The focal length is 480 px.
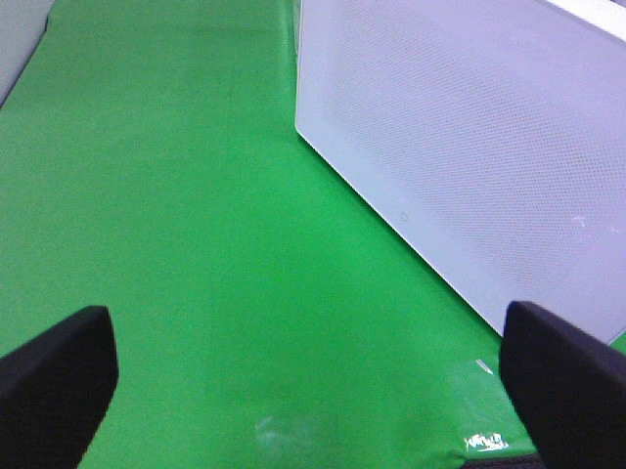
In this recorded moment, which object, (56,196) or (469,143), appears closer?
(469,143)

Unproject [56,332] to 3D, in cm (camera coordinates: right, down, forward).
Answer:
(-5.3, 2.5, 10.0)

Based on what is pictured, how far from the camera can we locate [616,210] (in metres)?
0.27

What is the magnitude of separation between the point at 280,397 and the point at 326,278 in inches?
4.41

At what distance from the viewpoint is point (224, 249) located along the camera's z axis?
450 millimetres

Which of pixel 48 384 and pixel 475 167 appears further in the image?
pixel 475 167

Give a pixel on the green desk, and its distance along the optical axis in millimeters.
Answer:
[197,195], 494 millimeters

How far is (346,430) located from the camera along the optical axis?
346mm

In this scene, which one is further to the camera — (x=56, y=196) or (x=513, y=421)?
(x=56, y=196)

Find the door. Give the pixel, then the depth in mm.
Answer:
(469, 147), 339 mm

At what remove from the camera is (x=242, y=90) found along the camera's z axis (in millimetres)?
621

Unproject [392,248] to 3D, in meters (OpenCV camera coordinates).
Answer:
(0.078, 0.034, 0.460)

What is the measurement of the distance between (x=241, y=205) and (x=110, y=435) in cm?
23.0

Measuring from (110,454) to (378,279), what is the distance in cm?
24.5

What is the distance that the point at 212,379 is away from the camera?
36.8cm

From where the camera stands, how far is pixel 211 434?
0.34m

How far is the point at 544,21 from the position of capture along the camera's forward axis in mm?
259

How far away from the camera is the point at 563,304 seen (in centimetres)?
32.5

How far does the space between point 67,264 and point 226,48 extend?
1.283ft
